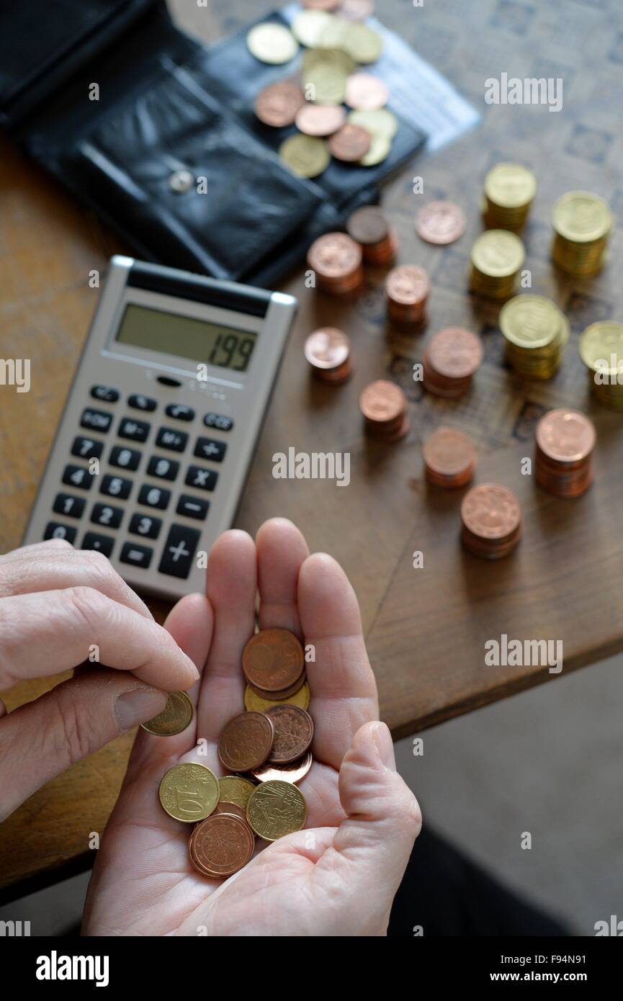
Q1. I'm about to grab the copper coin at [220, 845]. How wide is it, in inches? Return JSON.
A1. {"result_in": 0.8}

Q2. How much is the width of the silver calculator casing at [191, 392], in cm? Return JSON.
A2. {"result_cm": 6.4}

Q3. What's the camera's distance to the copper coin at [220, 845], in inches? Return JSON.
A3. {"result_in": 17.1}

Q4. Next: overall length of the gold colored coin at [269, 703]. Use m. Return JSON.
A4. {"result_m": 0.020}

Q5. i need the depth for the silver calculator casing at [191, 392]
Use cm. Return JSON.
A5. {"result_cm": 49.0}

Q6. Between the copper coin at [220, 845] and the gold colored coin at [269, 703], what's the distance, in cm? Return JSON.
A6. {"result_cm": 4.8}

